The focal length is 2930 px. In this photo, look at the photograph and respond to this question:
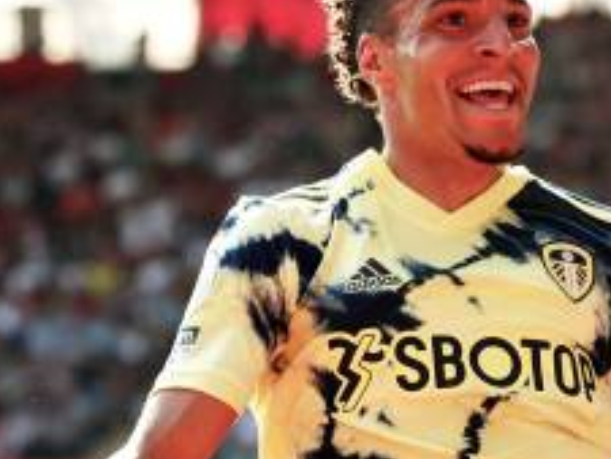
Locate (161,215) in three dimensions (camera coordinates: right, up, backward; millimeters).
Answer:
(-1243, 117, -25549)

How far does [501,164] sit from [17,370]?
66.4 feet

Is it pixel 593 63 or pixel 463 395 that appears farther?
pixel 593 63

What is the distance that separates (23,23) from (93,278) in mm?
2479

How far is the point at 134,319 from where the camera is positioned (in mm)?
24040

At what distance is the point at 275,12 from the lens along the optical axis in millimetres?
25654

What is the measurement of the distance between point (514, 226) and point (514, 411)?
0.99 feet

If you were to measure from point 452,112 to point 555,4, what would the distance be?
71.1 ft

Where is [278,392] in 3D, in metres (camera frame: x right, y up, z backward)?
(-0.04, -0.22, -3.98)

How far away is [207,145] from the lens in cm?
2608

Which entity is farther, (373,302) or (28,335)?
(28,335)

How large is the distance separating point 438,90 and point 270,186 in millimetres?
20810

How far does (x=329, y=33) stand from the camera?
4503mm

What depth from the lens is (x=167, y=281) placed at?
24309 millimetres

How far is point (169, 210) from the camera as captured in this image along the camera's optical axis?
25.6m

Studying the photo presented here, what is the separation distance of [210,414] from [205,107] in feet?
73.8

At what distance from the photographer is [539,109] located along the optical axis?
77.8 feet

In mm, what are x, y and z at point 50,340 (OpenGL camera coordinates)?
(-2105, -922, -24431)

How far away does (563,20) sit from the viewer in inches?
993

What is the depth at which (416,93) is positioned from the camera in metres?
4.11
